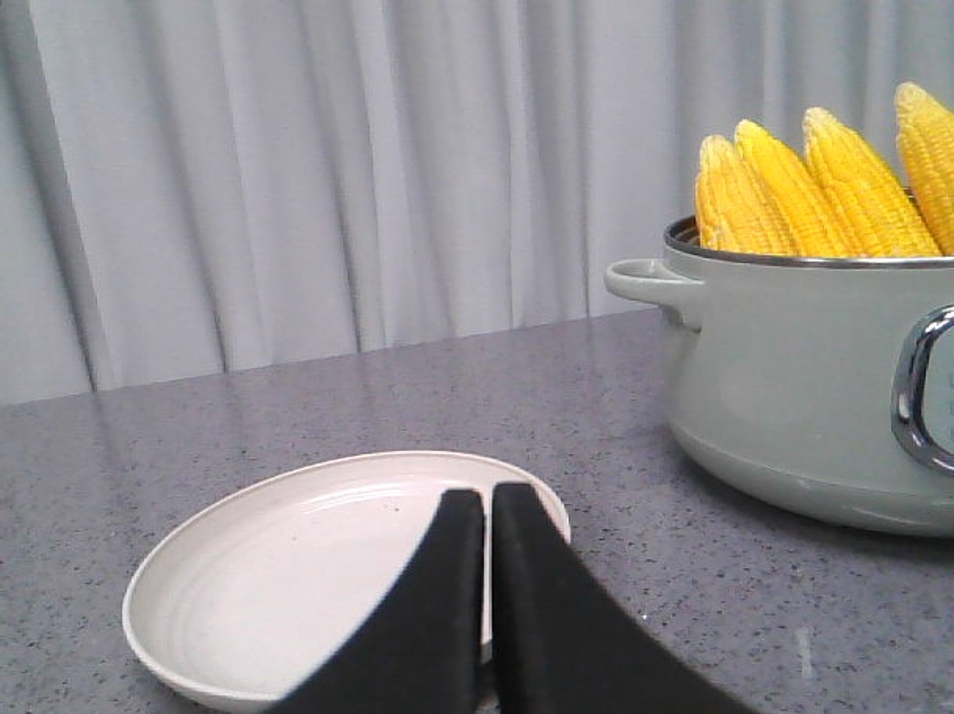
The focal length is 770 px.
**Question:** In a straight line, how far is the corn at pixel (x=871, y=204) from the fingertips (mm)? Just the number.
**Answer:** 425

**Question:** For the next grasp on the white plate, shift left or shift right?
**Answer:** left

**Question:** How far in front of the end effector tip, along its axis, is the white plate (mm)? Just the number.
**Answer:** 192

